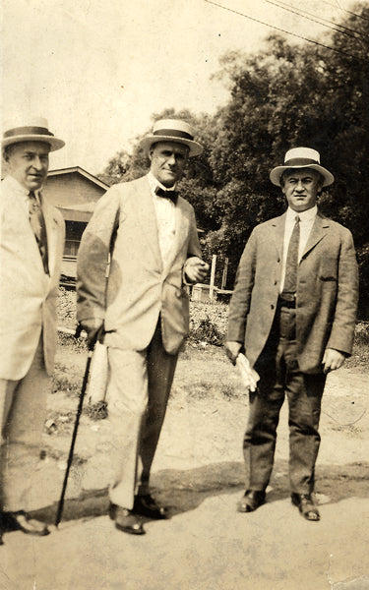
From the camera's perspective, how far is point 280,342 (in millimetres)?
3049

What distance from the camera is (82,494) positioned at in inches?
115

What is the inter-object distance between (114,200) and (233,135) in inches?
104

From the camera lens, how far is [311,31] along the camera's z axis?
3762mm

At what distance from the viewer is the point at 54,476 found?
3.03 metres

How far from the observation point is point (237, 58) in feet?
12.2

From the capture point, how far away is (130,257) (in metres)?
2.72

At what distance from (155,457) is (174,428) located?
0.55 meters

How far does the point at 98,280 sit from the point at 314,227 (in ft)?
4.25

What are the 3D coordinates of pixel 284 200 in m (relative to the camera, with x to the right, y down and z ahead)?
(1.05, -0.99, 5.55)

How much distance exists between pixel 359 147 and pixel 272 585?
17.0ft

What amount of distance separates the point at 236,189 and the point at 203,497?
3.50 metres

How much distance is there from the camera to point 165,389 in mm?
2812

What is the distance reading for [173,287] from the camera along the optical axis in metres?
2.79

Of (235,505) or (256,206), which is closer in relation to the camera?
(235,505)

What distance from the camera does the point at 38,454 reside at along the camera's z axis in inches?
100

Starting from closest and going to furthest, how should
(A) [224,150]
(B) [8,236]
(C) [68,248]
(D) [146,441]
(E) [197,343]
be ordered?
1. (B) [8,236]
2. (D) [146,441]
3. (C) [68,248]
4. (A) [224,150]
5. (E) [197,343]

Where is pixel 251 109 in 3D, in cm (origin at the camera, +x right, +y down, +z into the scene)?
(67, -185, 530)

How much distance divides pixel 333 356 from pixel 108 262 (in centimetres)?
136

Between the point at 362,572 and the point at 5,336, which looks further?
the point at 362,572

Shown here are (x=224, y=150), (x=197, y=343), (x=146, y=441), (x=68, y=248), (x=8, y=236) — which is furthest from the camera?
(x=197, y=343)

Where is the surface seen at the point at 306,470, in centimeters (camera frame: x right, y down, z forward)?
(71, 102, 310)

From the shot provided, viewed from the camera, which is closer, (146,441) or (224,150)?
(146,441)
